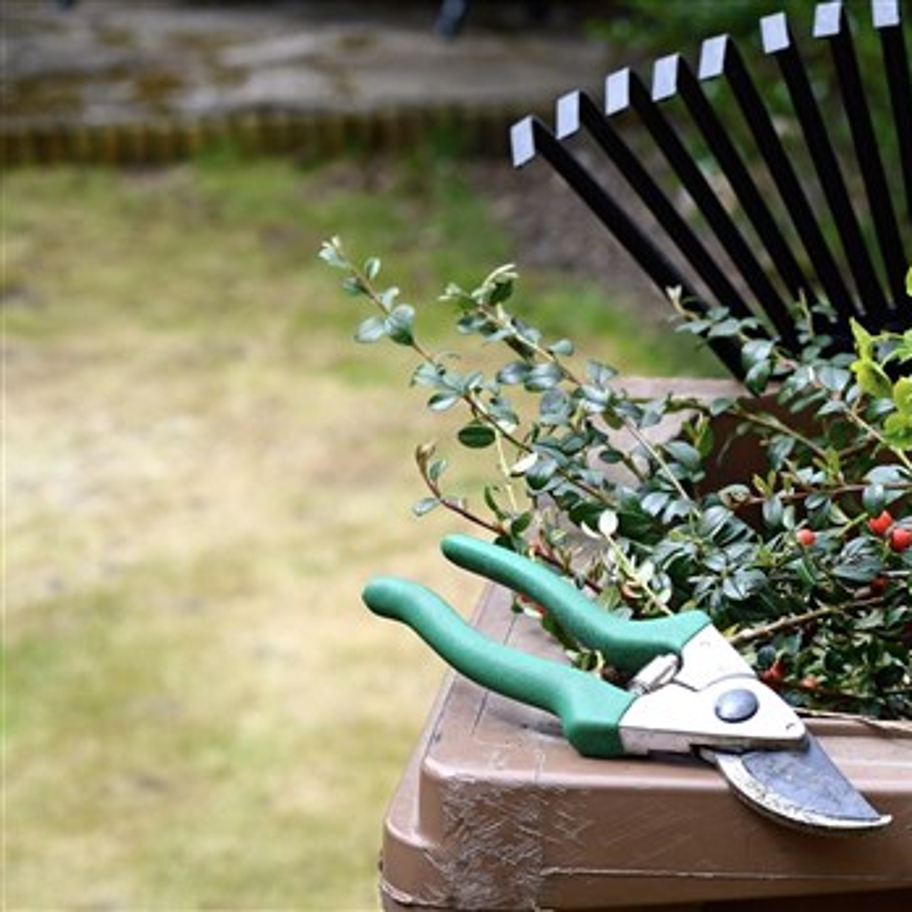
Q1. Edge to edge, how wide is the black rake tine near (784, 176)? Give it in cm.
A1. 1.2 cm

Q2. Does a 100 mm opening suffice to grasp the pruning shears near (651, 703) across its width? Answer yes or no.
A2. yes

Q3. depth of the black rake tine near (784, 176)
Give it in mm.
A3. 1447 mm

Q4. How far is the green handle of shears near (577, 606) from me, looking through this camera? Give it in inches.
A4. 46.8 in

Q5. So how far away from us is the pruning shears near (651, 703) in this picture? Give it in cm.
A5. 113.6 cm

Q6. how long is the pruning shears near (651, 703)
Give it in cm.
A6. 19.7 cm

